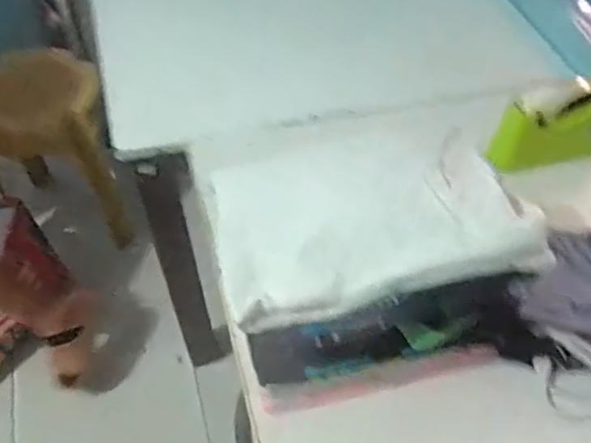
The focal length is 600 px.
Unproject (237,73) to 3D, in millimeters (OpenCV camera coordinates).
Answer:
(-152, -412, 1746)

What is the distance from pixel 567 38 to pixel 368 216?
810 mm

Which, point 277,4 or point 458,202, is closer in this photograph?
point 458,202

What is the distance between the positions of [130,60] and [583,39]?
1.103 meters

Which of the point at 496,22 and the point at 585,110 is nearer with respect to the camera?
the point at 585,110

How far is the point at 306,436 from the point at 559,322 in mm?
319

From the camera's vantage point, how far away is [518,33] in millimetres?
1513

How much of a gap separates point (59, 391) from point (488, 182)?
119.0cm

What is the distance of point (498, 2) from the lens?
4.972 ft

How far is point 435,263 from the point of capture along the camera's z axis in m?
0.522

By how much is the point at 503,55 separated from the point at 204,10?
789mm

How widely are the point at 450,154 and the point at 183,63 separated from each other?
126.7cm

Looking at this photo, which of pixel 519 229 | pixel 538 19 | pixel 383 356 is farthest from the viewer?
pixel 538 19

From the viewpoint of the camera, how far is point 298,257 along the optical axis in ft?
1.773

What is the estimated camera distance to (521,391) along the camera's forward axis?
0.646m

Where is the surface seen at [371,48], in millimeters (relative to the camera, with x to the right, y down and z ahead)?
(221, -478, 1691)

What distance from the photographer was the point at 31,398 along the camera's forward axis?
139.6cm

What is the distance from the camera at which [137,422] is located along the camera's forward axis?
1362 mm

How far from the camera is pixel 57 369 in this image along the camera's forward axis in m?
1.408

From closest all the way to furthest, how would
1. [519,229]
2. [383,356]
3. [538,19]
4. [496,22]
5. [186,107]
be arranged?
[519,229] → [383,356] → [538,19] → [496,22] → [186,107]

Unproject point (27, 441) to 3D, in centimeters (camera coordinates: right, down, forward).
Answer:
(-57.5, 48.2, 134.6)

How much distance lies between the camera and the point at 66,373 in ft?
4.610

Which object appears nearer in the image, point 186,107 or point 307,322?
point 307,322
